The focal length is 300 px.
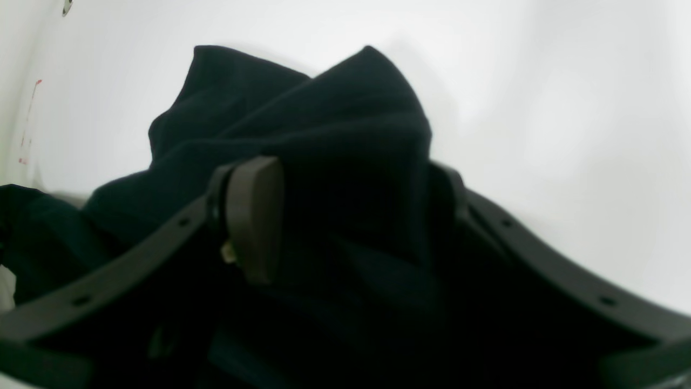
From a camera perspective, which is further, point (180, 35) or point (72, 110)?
point (72, 110)

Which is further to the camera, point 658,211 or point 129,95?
point 129,95

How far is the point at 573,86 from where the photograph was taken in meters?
0.110

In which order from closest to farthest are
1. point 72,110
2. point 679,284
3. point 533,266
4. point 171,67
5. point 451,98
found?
point 533,266
point 679,284
point 451,98
point 171,67
point 72,110

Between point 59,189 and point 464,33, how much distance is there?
0.473 metres

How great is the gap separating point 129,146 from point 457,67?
0.990 feet

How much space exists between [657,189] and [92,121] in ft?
1.563

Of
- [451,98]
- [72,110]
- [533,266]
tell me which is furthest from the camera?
[72,110]

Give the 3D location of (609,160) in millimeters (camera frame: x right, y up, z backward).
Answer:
(91, 12, -101)

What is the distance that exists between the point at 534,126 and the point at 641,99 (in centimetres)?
3.2

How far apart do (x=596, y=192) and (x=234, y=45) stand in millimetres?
234

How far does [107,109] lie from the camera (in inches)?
12.86

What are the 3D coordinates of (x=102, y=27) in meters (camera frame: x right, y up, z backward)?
(-0.317, 0.217, -0.379)

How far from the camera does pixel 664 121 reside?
0.312 ft

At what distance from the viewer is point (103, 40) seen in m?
0.369

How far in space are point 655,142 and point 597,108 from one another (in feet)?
0.066

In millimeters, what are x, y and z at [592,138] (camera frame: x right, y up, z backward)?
(87, 20, -104)

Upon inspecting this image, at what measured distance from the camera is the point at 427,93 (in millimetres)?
138

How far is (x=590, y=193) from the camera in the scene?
0.103m

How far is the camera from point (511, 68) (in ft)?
0.398

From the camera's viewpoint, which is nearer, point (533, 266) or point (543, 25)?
point (533, 266)

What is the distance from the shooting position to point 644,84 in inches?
3.90

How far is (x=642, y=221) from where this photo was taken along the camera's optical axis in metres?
0.095
